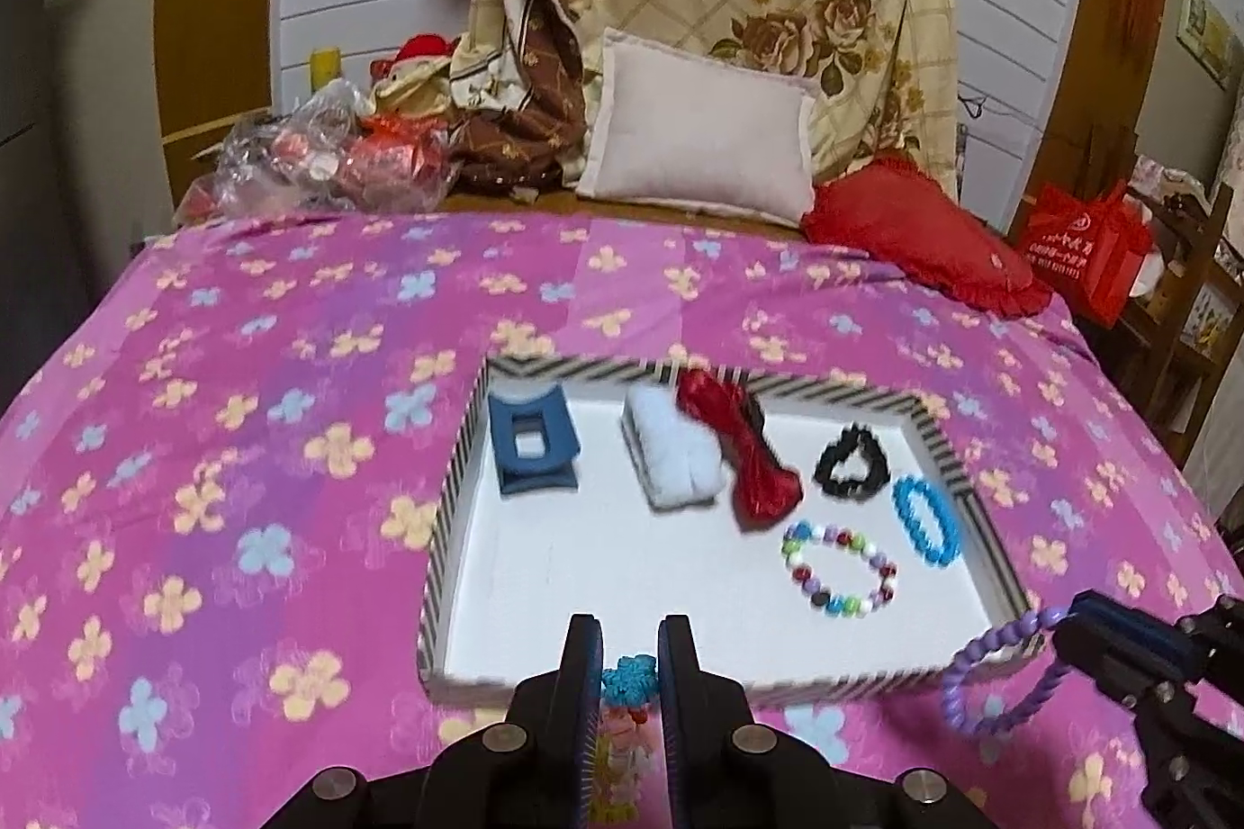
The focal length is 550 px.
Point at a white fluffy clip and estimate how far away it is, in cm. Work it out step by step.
Location: (673, 457)
Edges: (652, 384), (694, 506)
Size in pixels = √((694 - 652)² + (506 - 384)²) = 129 px
True size ≈ 7.8 cm
Distance = focal length × true size / size in pixels = 550 × 7.8 / 129 = 33.3 cm
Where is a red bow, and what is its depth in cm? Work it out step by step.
Location: (741, 452)
Edges: (699, 367), (780, 522)
Size in pixels = √((780 - 699)² + (522 - 367)²) = 175 px
True size ≈ 10.8 cm
Distance = focal length × true size / size in pixels = 550 × 10.8 / 175 = 33.9 cm
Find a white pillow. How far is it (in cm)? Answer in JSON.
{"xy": [705, 125], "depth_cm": 78.3}
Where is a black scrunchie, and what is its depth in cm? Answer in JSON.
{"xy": [851, 462], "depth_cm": 37.9}
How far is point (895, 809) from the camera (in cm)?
6.0
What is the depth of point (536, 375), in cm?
36.6
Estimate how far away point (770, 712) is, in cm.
24.8
